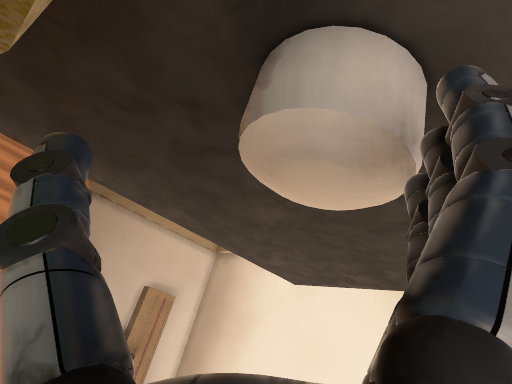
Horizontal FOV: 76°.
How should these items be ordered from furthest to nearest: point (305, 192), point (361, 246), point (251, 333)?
point (251, 333) > point (361, 246) > point (305, 192)

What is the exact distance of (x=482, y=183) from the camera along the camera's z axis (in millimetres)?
64

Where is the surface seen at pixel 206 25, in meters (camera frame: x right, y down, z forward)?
(-0.029, -0.099, 0.195)

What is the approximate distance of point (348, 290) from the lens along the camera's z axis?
138.4 cm

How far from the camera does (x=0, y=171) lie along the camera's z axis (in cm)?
98.0

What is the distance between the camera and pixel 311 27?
6.97 inches

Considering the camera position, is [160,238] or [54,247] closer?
[54,247]

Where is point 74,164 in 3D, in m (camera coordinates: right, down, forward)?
(-0.064, -0.010, 0.116)

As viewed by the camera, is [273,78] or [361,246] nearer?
[273,78]

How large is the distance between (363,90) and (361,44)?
2.9 cm

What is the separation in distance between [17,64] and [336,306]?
136.8 centimetres

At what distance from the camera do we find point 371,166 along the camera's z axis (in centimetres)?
16.0

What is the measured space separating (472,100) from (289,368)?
153.2cm

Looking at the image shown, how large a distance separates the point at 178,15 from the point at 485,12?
0.157 m

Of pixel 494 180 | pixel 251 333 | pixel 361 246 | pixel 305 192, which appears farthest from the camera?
pixel 251 333

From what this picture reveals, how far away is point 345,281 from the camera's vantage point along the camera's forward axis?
1.963ft

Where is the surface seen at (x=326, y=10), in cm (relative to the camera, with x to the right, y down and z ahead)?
(3.6, -9.2, 16.7)

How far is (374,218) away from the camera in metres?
0.351

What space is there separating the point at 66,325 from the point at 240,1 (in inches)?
6.74

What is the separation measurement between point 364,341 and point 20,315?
53.35 inches

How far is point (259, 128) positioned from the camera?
0.167m

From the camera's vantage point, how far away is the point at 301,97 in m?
0.151

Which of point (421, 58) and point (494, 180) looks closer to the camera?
point (494, 180)
